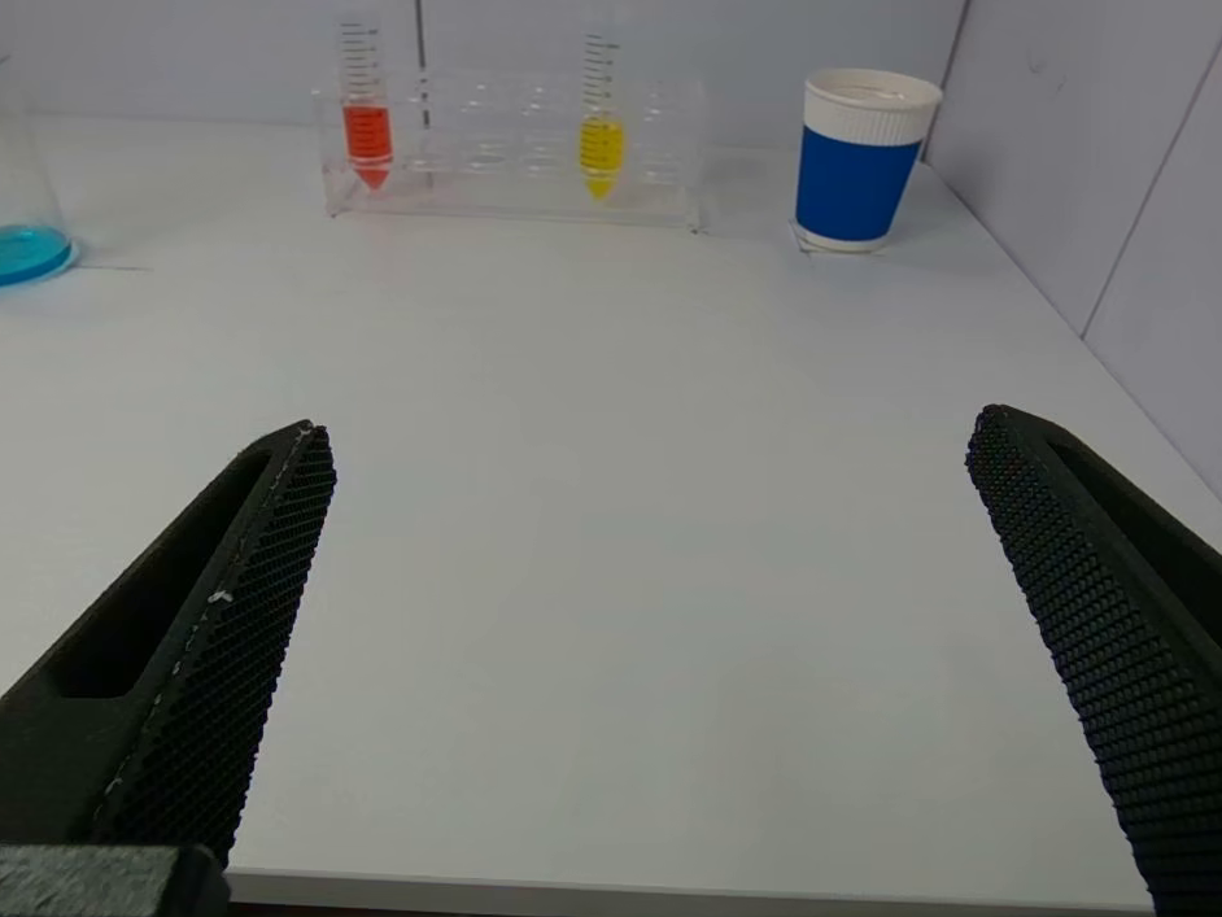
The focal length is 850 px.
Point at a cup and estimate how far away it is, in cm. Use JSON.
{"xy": [871, 105], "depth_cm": 45.5}
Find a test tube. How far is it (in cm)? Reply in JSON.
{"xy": [363, 154], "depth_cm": 51.9}
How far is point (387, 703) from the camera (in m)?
0.249
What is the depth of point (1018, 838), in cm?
22.3
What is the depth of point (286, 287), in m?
0.453
